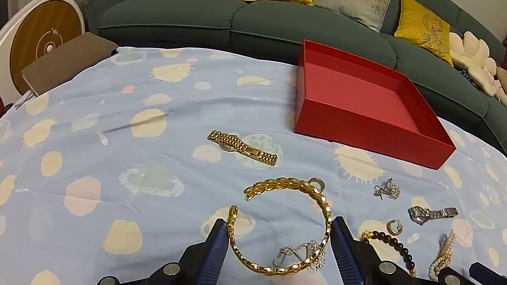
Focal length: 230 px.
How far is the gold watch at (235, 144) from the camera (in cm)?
25.2
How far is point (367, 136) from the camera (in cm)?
26.9
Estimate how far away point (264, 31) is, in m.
0.77
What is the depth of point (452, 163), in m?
0.33
